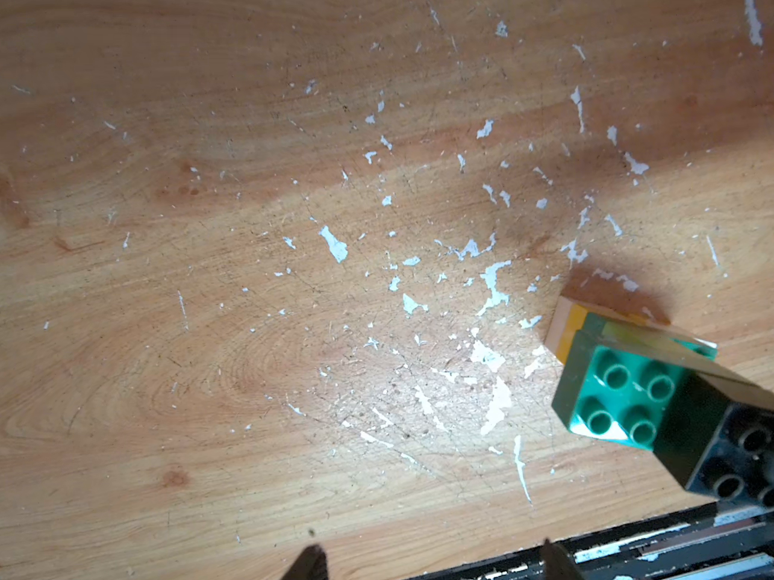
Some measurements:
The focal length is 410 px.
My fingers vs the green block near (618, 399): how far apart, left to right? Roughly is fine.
Right: 7 centimeters

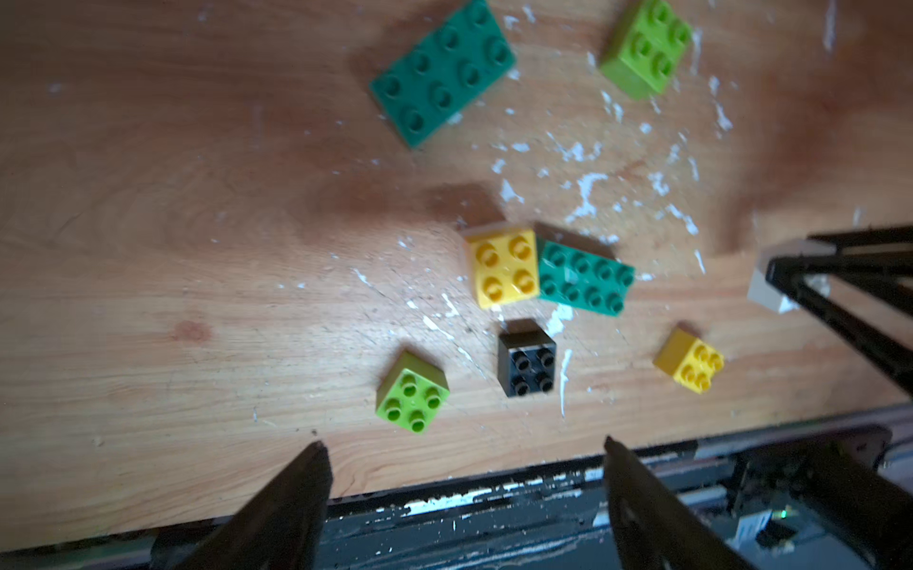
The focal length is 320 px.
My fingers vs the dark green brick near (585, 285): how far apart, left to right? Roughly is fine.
Right: 7 centimeters

